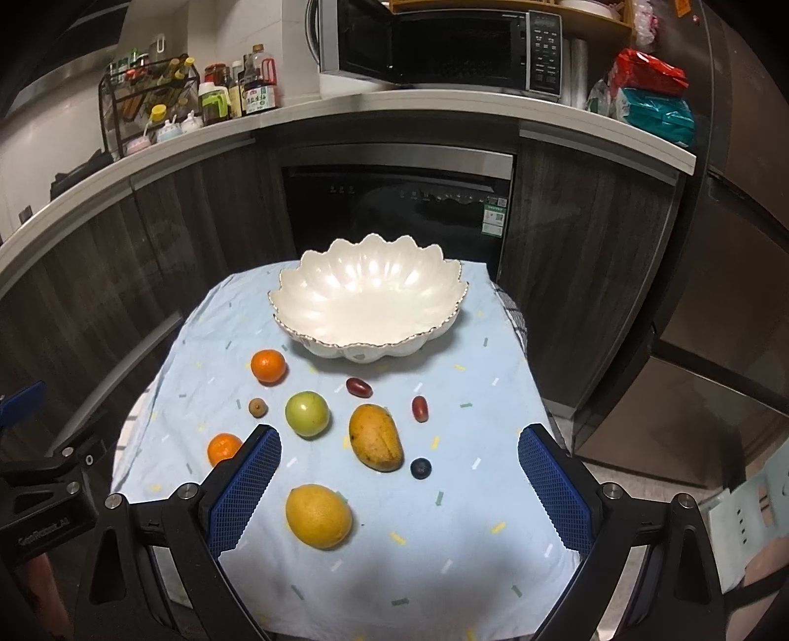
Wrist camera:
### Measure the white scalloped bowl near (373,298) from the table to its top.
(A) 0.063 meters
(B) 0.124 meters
A

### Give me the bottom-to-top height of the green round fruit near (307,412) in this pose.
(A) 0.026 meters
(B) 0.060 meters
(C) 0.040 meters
C

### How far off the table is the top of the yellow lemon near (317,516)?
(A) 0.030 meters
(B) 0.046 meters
B

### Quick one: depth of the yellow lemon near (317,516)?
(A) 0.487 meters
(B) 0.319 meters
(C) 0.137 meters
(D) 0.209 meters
D

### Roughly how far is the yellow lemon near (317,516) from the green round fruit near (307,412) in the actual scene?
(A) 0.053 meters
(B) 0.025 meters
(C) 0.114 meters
C

